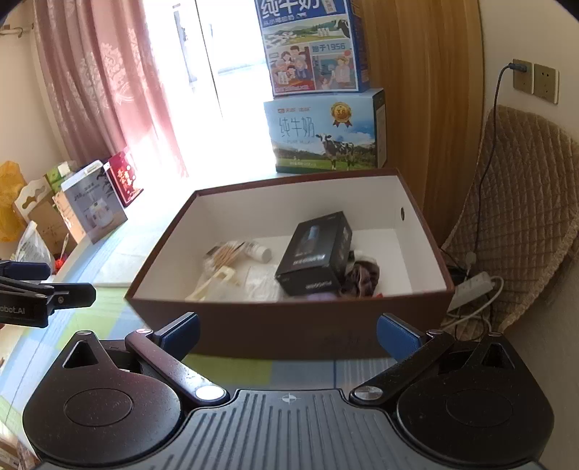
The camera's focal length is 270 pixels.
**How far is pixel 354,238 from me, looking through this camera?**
About 438 mm.

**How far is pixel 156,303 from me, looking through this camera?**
About 249 mm.

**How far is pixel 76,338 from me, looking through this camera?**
About 68 mm.

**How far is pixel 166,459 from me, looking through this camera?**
About 34 mm.

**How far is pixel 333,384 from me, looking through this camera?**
About 265 mm.

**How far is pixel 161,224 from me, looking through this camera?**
About 600 mm.

